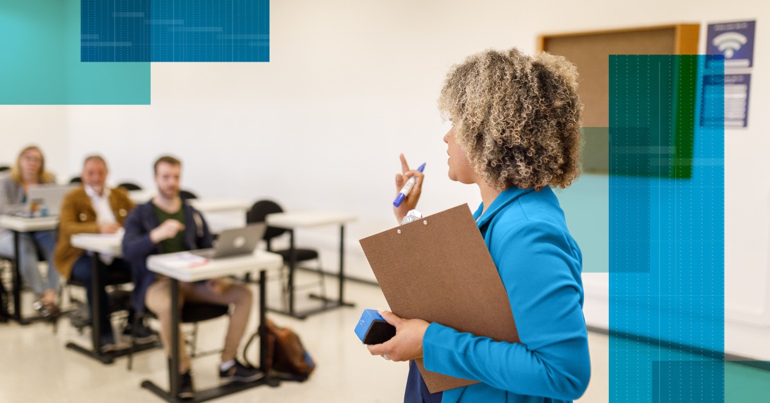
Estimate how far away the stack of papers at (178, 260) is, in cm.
339.5
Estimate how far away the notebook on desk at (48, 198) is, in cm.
467.6
